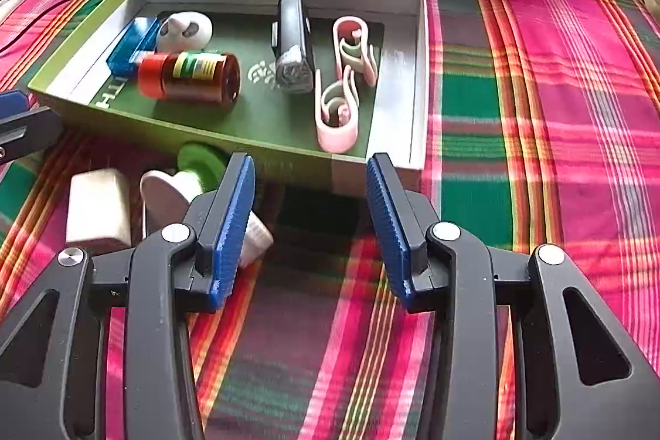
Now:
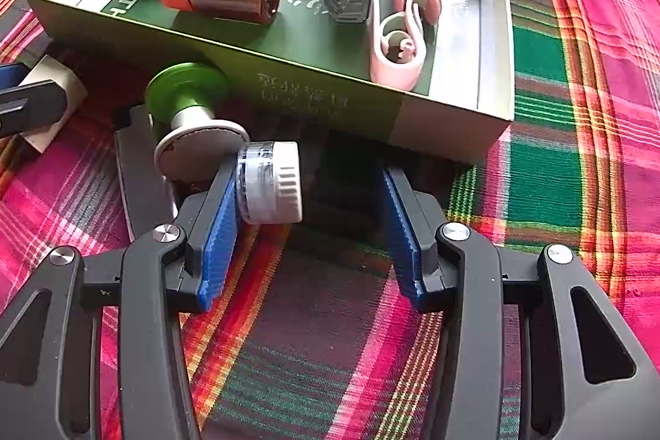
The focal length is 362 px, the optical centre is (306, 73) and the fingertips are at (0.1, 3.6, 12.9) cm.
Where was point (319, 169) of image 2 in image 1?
[279, 216]
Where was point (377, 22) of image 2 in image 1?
[318, 93]
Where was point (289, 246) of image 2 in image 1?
[261, 278]
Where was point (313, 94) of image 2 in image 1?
[267, 163]
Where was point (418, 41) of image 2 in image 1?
[352, 106]
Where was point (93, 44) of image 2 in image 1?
[89, 129]
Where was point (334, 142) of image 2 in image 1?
[290, 194]
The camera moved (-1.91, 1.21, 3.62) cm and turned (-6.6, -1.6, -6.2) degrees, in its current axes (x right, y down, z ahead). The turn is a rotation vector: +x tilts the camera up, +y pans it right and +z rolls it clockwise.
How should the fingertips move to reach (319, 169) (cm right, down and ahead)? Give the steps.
Match in image 1: (279, 216)
Lens distortion: small
Corrected for the turn = (279, 216) rotated by (6.6, 1.6, 6.2) degrees = (277, 167)
Disparity in x = 277 - 319 = -42 px
Pixels from centre = 277 - 306 = -29 px
Depth = (focal length × move right - pixels from centre × move ahead) / disparity = (362 × (-1.91) - (-29) × 3.62) / (-42) = (-691.42 - (-104.98)) / (-42) = -586.44 / (-42) = 14.0 cm
Right of the camera = (x - centre x) × depth / focal length = (319 - 306) × 14.0 / 362 = 0.5 cm
Down from the camera = (y - centre y) × depth / focal length = (169 - 73) × 14.0 / 362 = 3.7 cm
Offset = (right, down, depth) - fingertips = (0.5, 3.7, 14.0) - (0.1, 3.6, 12.9) = (0.4, 0.1, 1.1) cm
Would the fingertips close on that exact spot? maybe
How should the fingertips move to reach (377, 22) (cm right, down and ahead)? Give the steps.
Match in image 1: (318, 93)
Lens distortion: small
Corrected for the turn = (318, 93) rotated by (6.6, 1.6, 6.2) degrees = (328, 53)
Disparity in x = 328 - 377 = -49 px
Pixels from centre = 328 - 306 = 22 px
Depth = (focal length × move right - pixels from centre × move ahead) / disparity = (362 × (-1.91) - 22 × 3.62) / (-49) = (-691.42 - 79.64) / (-49) = -771.06 / (-49) = 15.7 cm
Right of the camera = (x - centre x) × depth / focal length = (377 - 306) × 15.7 / 362 = 3.1 cm
Down from the camera = (y - centre y) × depth / focal length = (22 - 73) × 15.7 / 362 = -2.2 cm
Offset = (right, down, depth) - fingertips = (3.1, -2.2, 15.7) - (0.1, 3.6, 12.9) = (3.0, -5.8, 2.8) cm
Would the fingertips close on that exact spot? no
